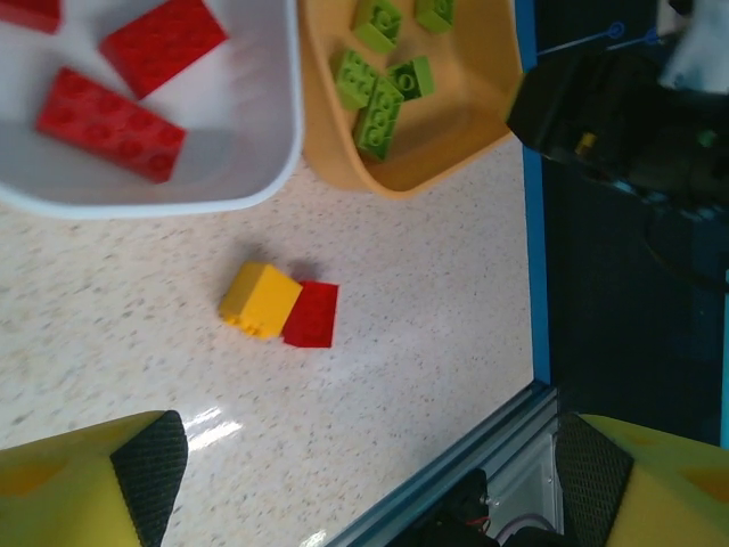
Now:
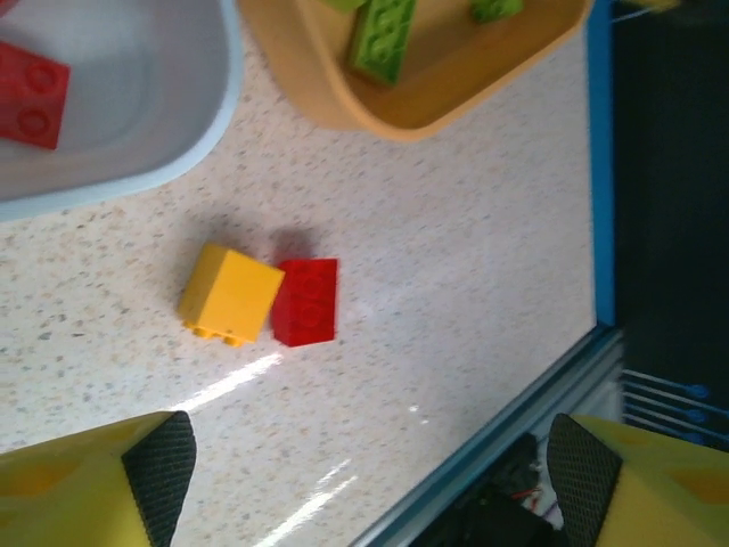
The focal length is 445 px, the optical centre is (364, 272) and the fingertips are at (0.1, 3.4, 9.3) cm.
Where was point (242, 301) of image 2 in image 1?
[273, 302]
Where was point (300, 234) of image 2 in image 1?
[308, 266]
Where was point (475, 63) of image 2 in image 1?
[440, 153]
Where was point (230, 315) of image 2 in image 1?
[264, 312]
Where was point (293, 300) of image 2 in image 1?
[303, 313]
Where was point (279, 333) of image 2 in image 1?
[289, 339]
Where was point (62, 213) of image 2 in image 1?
[155, 226]
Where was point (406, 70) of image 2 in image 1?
[391, 152]
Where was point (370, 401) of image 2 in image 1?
[350, 412]
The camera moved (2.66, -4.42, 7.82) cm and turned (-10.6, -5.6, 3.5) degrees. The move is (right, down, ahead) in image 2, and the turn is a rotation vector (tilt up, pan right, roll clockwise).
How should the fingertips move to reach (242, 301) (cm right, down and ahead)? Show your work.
In image 1: (273, 302)
Lens distortion: small
Without the rotation = (273, 302) rotated by (10.6, 5.6, -3.5) degrees = (317, 224)
Shift in y = 224 - 301 = -77 px
Pixels from centre = 224 - 272 = -48 px
Depth = (focal length * move down - pixels from centre * move ahead) / shift = (445 * (-4.42) - (-48) * 7.82) / (-77) = (-1966.9 - (-375.36)) / (-77) = -1591.54 / (-77) = 20.7 cm
Right of the camera = (x - centre x) * depth / focal length = (242 - 364) * 20.7 / 445 = -5.7 cm
Down from the camera = (y - centre y) * depth / focal length = (301 - 272) * 20.7 / 445 = 1.3 cm
Offset = (right, down, depth) - fingertips = (-5.7, 1.3, 20.7) - (0.1, 3.4, 9.3) = (-5.8, -2.1, 11.4) cm
Between the fingers? no
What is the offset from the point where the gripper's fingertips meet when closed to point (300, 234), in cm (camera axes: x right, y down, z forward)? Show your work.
In image 1: (308, 266)
Lens distortion: small
Without the rotation = (308, 266) rotated by (10.6, 5.6, -3.5) degrees = (348, 185)
Shift in y = 185 - 234 = -49 px
Pixels from centre = 185 - 272 = -87 px
Depth = (focal length * move down - pixels from centre * move ahead) / shift = (445 * (-4.42) - (-87) * 7.82) / (-49) = (-1966.9 - (-680.34)) / (-49) = -1286.56 / (-49) = 26.3 cm
Right of the camera = (x - centre x) * depth / focal length = (300 - 364) * 26.3 / 445 = -3.8 cm
Down from the camera = (y - centre y) * depth / focal length = (234 - 272) * 26.3 / 445 = -2.2 cm
Offset = (right, down, depth) - fingertips = (-3.8, -2.2, 26.3) - (0.1, 3.4, 9.3) = (-3.9, -5.6, 17.0) cm
Between the fingers? no
